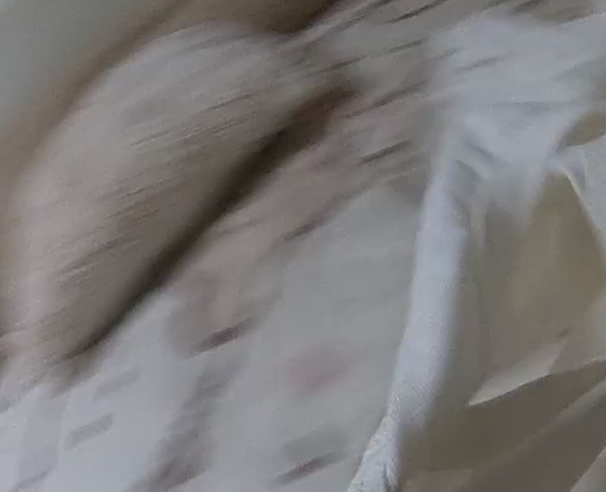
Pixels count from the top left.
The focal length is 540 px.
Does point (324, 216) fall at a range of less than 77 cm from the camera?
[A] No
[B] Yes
[B] Yes
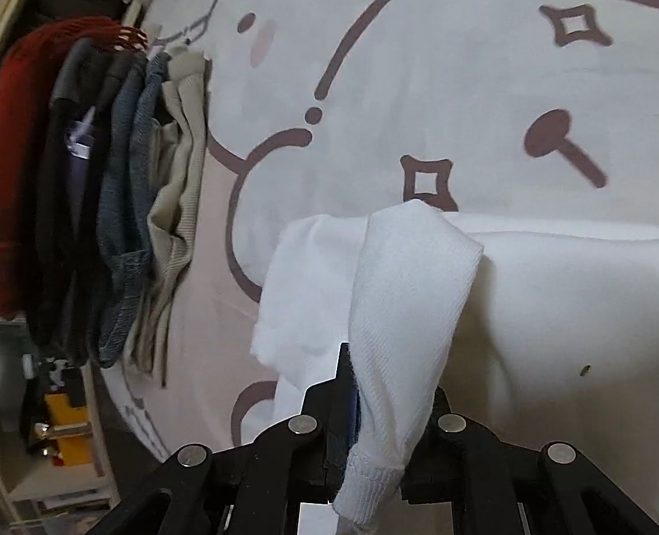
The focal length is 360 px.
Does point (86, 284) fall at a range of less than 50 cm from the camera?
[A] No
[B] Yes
[B] Yes
